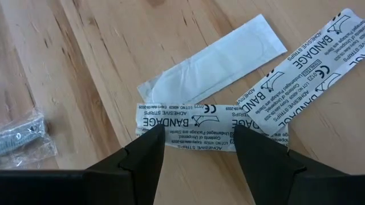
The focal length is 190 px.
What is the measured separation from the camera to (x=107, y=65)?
4.92 inches

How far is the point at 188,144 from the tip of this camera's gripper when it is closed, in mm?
9

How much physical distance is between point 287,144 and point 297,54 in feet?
0.181

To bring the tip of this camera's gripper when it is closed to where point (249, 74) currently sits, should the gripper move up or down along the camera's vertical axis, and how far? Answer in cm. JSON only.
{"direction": "up", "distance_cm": 3.8}

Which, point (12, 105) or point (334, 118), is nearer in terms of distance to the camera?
point (334, 118)

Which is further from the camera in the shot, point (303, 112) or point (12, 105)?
point (12, 105)

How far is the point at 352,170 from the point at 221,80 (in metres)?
0.088

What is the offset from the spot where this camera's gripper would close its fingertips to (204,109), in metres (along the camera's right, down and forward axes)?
(0.002, -0.016, 0.003)

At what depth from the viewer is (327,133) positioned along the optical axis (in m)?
0.105

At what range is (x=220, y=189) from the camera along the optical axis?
0.108 metres

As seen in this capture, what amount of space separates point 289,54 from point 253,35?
0.082ft

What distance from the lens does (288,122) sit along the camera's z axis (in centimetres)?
10.8

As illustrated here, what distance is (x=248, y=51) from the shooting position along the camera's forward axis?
11.5 centimetres

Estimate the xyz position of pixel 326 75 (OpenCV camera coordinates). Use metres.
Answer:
(0.085, -0.017, 0.108)

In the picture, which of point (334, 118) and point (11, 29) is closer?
point (334, 118)

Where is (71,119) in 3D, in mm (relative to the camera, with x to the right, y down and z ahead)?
(-75, 11, 123)

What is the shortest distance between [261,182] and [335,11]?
0.115m

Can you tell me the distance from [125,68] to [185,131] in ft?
0.190

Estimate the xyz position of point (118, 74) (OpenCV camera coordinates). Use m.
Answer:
(-0.044, -0.020, 0.123)

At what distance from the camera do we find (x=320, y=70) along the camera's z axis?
0.109m

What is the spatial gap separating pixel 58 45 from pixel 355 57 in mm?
193

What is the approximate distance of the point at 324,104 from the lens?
10.7cm

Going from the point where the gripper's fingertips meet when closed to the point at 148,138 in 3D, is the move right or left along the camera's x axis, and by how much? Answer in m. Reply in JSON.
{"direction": "left", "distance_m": 0.026}

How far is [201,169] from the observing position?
4.34 inches

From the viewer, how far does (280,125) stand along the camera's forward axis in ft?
0.351
